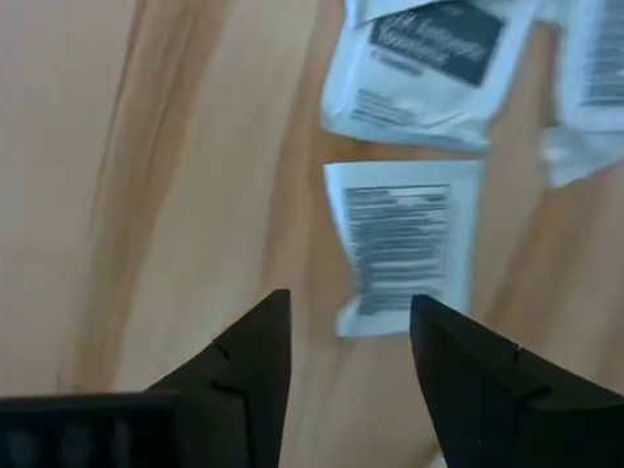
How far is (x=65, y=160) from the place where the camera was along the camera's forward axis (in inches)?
4.40

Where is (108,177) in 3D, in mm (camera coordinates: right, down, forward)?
(-55, -15, 115)

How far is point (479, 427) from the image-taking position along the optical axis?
7.0 cm

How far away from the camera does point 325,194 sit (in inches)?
4.91

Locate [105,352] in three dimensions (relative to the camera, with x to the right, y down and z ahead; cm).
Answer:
(-6.3, 3.6, 12.9)

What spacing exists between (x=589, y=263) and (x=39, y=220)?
175mm

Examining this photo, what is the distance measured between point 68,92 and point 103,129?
1.2 centimetres

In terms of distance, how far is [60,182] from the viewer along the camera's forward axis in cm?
11.3

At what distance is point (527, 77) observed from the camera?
0.405 feet

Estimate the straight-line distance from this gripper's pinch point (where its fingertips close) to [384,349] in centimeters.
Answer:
4.1

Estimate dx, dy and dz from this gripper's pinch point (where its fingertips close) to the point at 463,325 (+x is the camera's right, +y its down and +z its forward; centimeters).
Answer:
(1.9, -0.1, -2.4)

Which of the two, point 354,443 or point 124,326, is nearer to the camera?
point 124,326

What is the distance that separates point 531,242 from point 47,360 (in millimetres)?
158

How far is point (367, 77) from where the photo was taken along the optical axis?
11.6cm

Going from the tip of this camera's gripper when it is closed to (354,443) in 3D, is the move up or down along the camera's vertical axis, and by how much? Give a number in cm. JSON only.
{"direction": "down", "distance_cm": 5.7}

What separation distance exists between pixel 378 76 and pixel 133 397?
104 mm

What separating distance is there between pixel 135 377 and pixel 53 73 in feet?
0.296

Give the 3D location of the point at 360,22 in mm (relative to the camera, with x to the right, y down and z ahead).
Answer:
(13, -56, 112)

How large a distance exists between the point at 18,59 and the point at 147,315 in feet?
0.246

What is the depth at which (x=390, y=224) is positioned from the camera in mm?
130

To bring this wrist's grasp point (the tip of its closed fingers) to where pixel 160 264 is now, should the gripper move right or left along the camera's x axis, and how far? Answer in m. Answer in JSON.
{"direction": "left", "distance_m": 0.056}

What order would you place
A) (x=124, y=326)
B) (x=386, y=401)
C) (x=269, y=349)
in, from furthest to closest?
(x=386, y=401)
(x=124, y=326)
(x=269, y=349)

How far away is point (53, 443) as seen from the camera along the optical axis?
37 mm

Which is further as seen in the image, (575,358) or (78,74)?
(575,358)

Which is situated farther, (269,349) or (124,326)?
(124,326)

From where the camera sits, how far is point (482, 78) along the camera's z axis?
0.395 feet

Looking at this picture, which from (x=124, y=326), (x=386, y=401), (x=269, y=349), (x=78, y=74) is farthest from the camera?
(x=386, y=401)
